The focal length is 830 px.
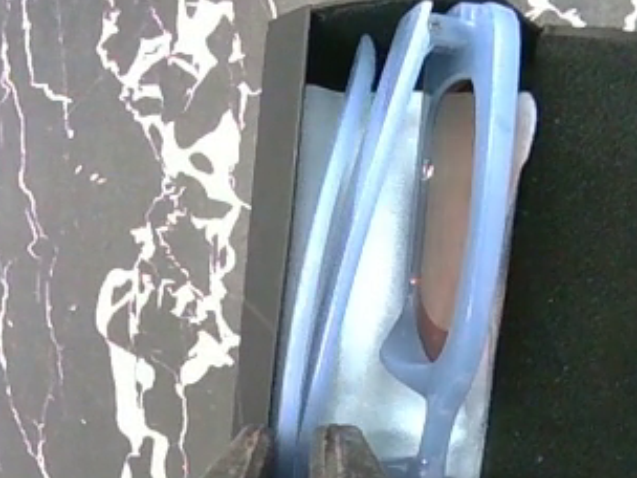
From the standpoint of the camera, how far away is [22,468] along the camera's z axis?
0.257 m

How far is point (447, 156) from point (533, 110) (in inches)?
0.94

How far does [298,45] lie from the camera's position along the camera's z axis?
0.158 meters

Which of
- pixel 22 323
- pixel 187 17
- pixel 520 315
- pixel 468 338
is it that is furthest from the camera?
pixel 22 323

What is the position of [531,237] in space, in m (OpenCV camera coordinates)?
(0.041, 0.000, 0.159)

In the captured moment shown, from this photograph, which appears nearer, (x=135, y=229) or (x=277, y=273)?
(x=277, y=273)

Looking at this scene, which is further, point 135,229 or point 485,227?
point 135,229

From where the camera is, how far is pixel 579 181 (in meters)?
0.154

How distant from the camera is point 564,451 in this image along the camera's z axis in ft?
0.498

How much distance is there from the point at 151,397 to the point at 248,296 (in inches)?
2.94

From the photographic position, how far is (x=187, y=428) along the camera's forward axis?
0.701ft

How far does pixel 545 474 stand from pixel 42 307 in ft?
0.542

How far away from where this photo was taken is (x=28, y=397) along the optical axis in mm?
257

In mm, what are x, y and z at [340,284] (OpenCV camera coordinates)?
(4, 8, 147)

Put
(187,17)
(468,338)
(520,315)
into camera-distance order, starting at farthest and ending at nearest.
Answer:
(187,17), (520,315), (468,338)

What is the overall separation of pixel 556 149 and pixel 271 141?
0.054 m

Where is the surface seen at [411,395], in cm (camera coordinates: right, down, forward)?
(1.7, 2.9, 14.8)

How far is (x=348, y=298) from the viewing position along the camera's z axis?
0.151 meters

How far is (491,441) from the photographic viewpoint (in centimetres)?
16.1

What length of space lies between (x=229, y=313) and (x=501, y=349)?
2.96 inches

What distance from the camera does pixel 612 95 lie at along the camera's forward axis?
6.02 inches

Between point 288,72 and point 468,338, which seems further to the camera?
point 288,72

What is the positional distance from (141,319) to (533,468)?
0.118m
